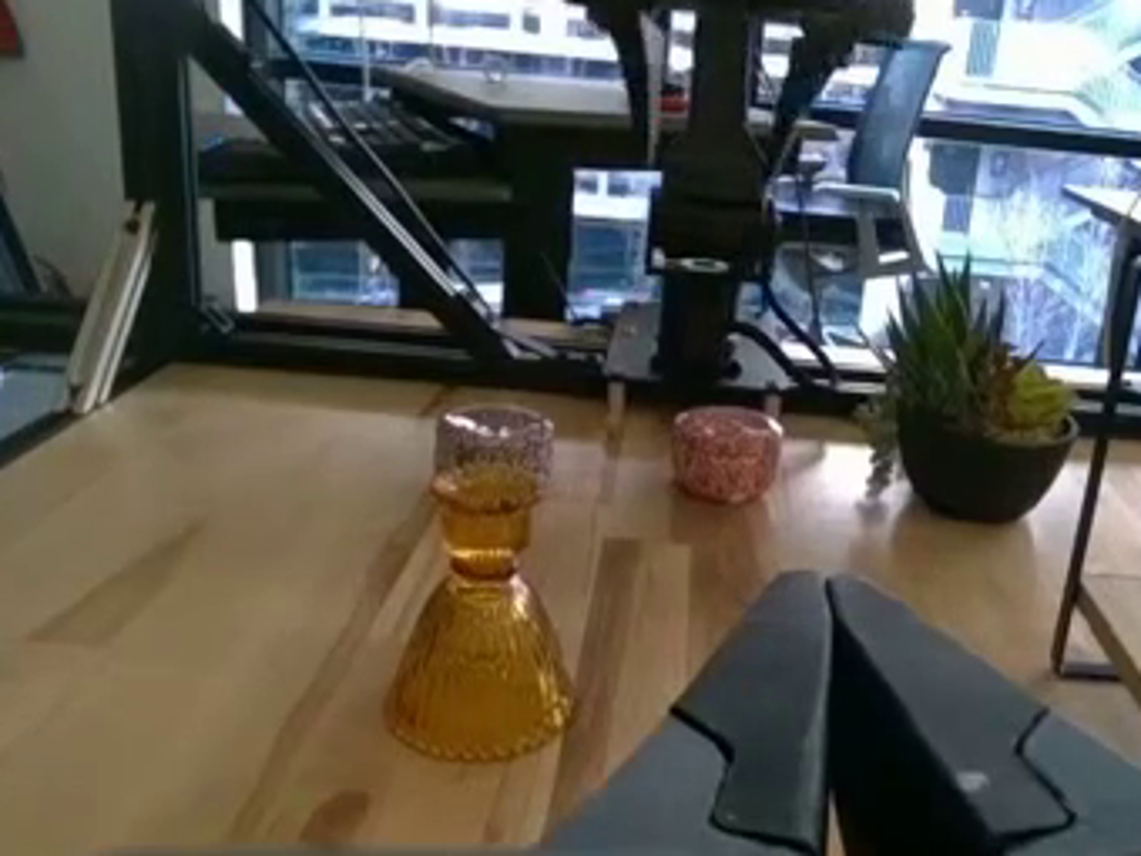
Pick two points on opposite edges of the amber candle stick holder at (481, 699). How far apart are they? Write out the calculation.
Physical span: about 10.4 cm
Edge pixels: (479, 464), (479, 760)
Span in pixels = 760 - 464 = 296 px
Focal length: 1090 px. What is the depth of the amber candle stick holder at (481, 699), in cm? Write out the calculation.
Distance from the camera = focal length * physical span / span in pixels = 1090 * 10.4 / 296 = 38.3 cm
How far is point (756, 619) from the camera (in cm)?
9.1
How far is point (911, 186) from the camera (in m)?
3.586
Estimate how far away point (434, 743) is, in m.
0.383
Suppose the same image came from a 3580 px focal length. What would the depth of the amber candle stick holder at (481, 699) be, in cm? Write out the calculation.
Distance from the camera = focal length * physical span / span in pixels = 3580 * 10.4 / 296 = 125.8 cm
